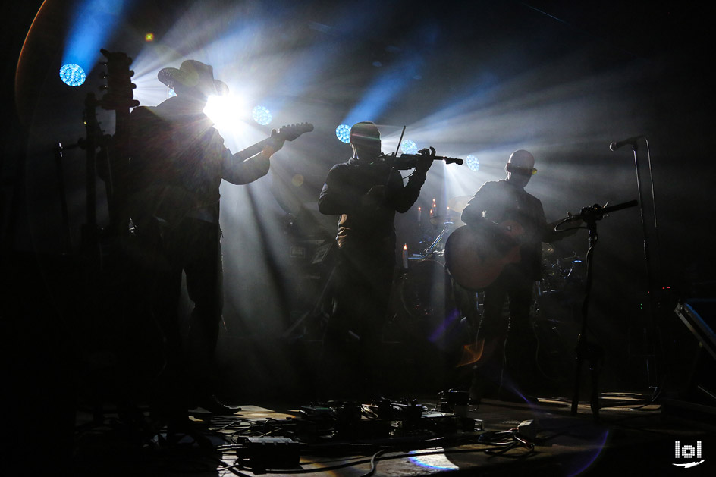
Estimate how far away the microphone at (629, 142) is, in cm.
450.4
